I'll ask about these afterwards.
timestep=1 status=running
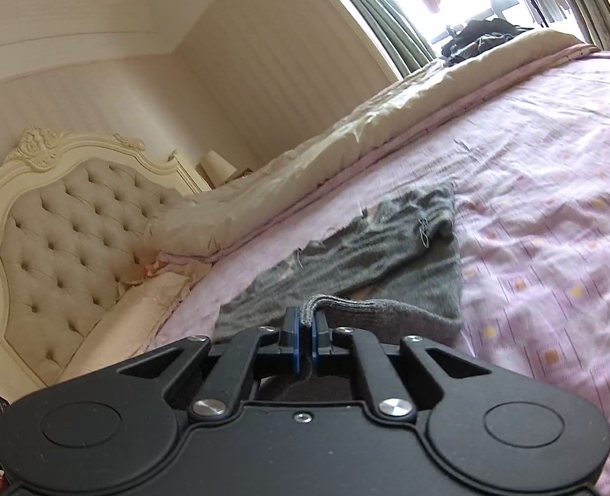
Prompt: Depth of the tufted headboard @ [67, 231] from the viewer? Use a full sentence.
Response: In this image, the depth of the tufted headboard @ [67, 231] is roughly 3.4 ft.

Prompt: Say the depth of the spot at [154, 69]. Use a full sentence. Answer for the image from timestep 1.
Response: The z-distance from the camera to the spot at [154, 69] is 6.7 ft.

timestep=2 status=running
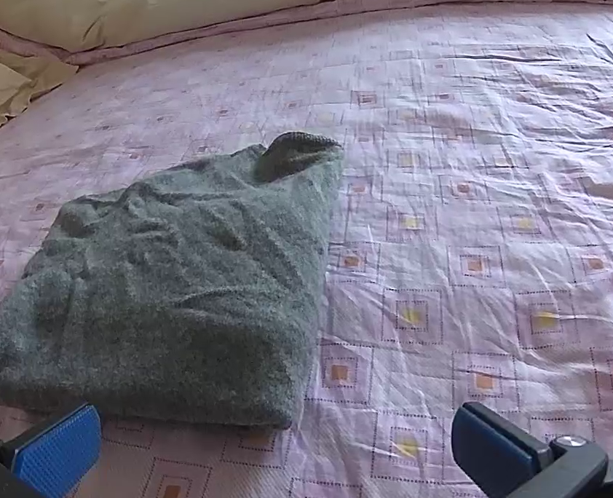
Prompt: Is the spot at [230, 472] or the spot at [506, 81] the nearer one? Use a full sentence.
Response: Of the spot at [230, 472] and the spot at [506, 81], the one in front from the camera's view is the spot at [230, 472].

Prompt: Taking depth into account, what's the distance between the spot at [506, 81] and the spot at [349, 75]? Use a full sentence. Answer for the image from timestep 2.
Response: The spot at [349, 75] lies at a distance from the spot at [506, 81] of about 0.6 ft.

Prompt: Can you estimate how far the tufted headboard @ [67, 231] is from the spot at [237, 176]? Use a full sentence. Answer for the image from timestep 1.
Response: The straight-line distance between the spot at [237, 176] and the tufted headboard @ [67, 231] is 4.1 ft.

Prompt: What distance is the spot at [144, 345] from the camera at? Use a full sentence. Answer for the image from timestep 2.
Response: The spot at [144, 345] appears at a camera distance of 0.9 ft.

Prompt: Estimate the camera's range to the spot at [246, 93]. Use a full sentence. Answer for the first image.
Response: In camera coordinates, the spot at [246, 93] has a depth of 7.8 ft.

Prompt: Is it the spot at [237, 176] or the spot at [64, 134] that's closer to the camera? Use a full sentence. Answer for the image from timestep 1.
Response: Of the spot at [237, 176] and the spot at [64, 134], the lower depth value goes to the spot at [64, 134].

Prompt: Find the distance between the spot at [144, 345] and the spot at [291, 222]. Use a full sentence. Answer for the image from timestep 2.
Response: The spot at [144, 345] and the spot at [291, 222] are 0.4 ft apart.

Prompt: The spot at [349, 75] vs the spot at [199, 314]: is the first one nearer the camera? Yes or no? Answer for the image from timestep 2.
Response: No

